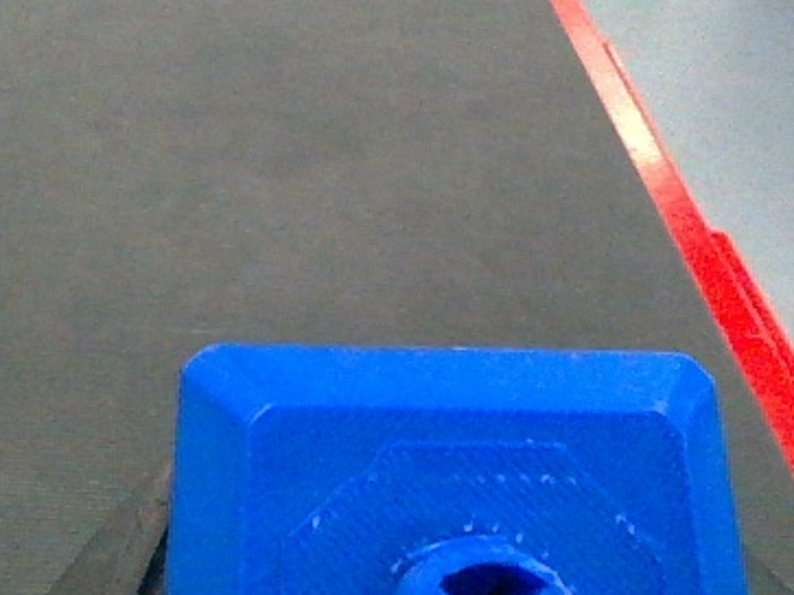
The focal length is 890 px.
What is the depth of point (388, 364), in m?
0.072
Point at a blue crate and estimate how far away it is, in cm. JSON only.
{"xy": [445, 552], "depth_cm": 6.6}
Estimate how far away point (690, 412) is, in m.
0.069
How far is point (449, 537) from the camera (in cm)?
6.7
